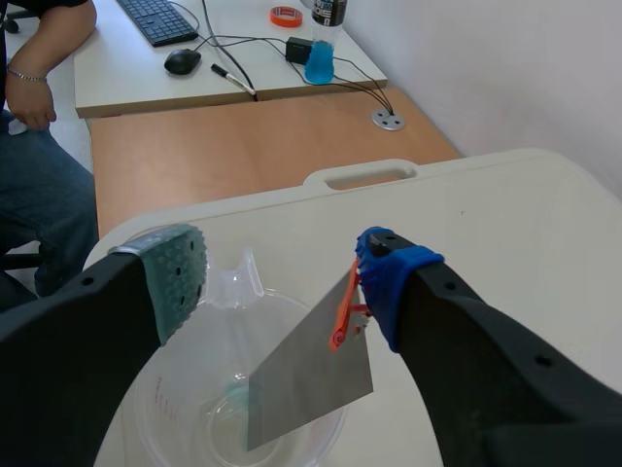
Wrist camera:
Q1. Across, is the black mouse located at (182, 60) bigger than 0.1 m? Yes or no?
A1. no

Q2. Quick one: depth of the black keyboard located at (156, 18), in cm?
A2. That's 93.7 cm.

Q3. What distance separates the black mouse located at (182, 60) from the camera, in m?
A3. The depth is 0.816 m.

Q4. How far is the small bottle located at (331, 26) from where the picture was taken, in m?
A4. Close to 0.779 m.

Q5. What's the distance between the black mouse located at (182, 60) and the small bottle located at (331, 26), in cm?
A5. I'd say 32.9 cm.

